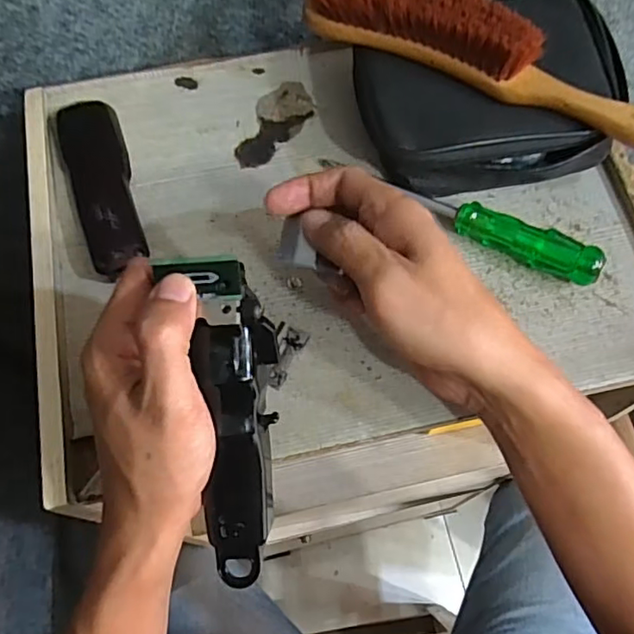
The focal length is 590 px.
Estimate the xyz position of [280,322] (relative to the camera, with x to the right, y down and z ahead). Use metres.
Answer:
(-0.022, 0.004, 0.369)

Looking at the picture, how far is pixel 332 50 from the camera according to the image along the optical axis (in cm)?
45.5

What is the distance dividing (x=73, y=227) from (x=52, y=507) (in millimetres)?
187

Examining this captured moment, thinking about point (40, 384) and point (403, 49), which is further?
point (403, 49)

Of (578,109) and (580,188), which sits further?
(580,188)

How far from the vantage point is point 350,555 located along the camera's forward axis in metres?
1.122

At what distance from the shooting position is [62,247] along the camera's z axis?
0.396m

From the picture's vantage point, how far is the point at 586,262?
0.352 meters

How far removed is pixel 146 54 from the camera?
481 mm

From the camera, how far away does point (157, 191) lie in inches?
16.22

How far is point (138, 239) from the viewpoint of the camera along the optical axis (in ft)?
1.268

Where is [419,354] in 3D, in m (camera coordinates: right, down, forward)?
(0.048, 0.018, 0.270)

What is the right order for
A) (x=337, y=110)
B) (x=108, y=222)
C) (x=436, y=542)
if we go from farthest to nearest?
(x=436, y=542), (x=337, y=110), (x=108, y=222)

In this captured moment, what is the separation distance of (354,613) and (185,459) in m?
0.980

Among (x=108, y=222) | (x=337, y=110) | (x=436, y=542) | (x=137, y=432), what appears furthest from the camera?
(x=436, y=542)

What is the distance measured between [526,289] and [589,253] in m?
0.043

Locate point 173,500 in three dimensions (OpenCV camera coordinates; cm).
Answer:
(-6.7, 8.7, 27.5)

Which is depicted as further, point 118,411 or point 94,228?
point 94,228

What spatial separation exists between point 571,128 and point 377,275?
193 millimetres

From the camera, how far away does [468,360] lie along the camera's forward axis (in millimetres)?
266

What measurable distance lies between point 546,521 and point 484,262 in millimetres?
165

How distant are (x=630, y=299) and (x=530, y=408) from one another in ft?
0.479

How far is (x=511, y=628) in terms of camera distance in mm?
568
